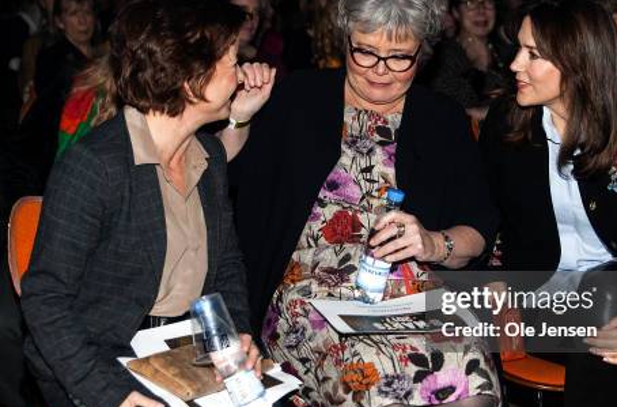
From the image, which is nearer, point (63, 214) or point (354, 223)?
point (63, 214)

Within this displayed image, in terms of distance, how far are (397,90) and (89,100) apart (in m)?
0.91

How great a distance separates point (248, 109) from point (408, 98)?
44 cm

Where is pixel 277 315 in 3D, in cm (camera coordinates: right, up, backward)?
(-8, -29, -275)

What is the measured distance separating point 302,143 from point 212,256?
452 millimetres

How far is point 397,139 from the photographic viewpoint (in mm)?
2859

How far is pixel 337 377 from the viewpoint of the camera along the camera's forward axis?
2515 millimetres

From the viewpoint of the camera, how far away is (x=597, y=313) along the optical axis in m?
2.69

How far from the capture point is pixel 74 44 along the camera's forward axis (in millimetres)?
5165

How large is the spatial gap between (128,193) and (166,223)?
0.13m

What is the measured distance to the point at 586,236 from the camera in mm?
2895

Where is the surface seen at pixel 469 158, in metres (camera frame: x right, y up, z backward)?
(0.44, 0.12, -2.92)

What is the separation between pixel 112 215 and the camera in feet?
7.69

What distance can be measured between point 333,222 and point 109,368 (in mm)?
748

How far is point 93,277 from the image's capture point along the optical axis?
7.77 ft

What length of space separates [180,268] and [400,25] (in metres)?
0.83

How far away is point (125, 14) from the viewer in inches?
93.4

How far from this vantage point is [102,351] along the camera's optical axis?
2.37m

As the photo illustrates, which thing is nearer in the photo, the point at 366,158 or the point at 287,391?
the point at 287,391

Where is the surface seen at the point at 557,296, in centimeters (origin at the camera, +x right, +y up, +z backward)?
(67, -25, -286)

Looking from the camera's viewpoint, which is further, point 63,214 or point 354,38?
point 354,38
